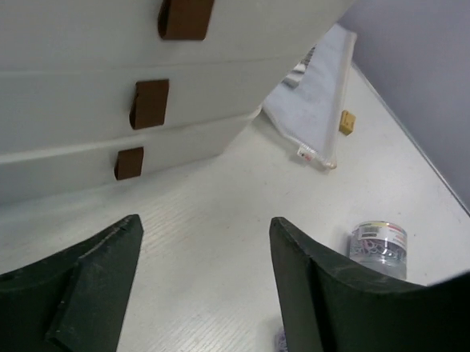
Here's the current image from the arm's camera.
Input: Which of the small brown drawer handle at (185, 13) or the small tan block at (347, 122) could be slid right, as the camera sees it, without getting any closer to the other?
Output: the small tan block
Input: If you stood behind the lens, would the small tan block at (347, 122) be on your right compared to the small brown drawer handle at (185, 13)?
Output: yes
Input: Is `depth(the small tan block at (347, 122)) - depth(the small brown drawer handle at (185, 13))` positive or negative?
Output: positive
